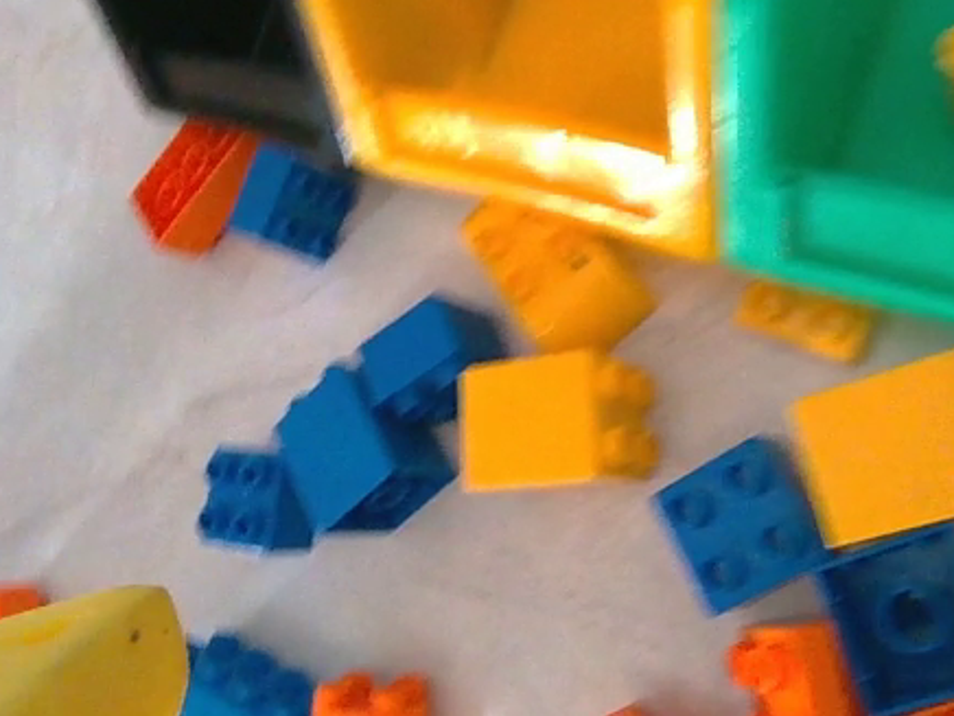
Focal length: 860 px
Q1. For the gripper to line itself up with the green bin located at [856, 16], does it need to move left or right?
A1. right

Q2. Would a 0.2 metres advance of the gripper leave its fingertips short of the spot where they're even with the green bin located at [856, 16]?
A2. no

